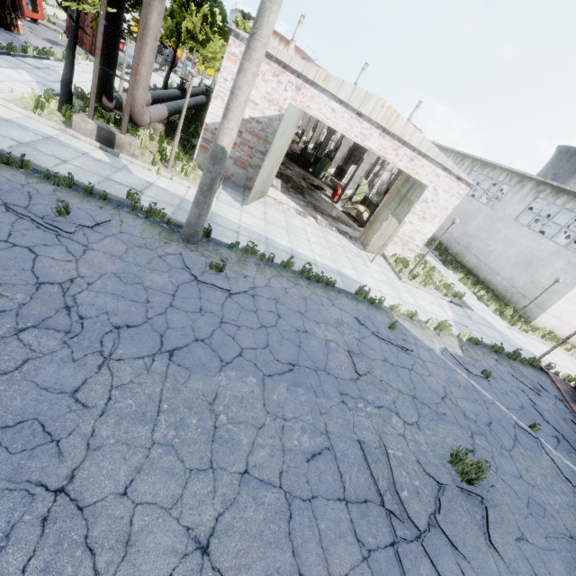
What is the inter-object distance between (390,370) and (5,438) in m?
7.10

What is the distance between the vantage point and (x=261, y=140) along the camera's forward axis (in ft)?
40.9

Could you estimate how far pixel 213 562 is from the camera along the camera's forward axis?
3.03m

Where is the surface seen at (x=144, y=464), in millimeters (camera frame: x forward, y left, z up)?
(3410, 1700, -2094)

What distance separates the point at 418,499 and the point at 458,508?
92 cm

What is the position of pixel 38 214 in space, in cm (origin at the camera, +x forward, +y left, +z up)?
(581, 504, 148)

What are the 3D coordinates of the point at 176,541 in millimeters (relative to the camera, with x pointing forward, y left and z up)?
(3027, 1168, -2663)

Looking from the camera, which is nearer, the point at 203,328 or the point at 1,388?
the point at 1,388

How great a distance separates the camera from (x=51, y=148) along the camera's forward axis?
809 cm

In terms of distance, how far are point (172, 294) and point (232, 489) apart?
3.64 meters

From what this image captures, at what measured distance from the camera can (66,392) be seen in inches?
142

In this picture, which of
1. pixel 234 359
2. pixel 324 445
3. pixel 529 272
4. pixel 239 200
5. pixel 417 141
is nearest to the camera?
pixel 324 445

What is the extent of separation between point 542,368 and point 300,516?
1456cm

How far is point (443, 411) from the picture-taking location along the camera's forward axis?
23.2ft

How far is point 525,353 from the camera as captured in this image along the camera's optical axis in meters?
14.0

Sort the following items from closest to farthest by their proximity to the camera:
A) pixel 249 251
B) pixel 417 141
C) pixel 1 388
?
pixel 1 388, pixel 249 251, pixel 417 141

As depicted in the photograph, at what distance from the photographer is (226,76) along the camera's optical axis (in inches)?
436

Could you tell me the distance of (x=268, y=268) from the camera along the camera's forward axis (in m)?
8.55

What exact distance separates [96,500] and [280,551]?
2124mm

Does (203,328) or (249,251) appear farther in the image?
(249,251)

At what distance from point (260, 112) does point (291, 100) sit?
4.37 ft

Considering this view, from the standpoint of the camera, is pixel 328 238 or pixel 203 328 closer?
pixel 203 328

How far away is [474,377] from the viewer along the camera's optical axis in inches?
368
